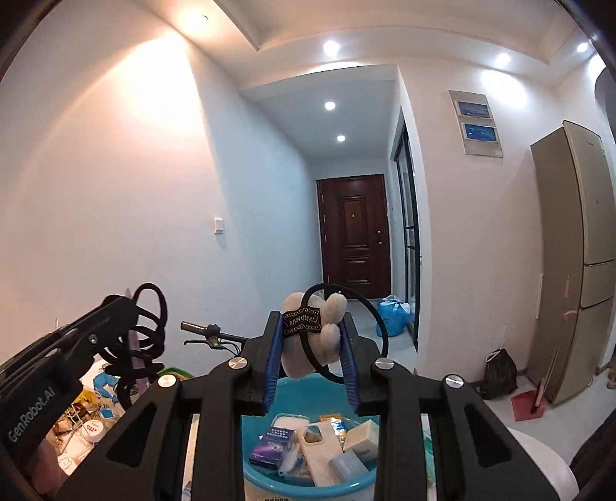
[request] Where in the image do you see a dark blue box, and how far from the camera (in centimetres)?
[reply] (271, 447), 30 cm
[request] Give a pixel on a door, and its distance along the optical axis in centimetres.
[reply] (356, 231), 403 cm
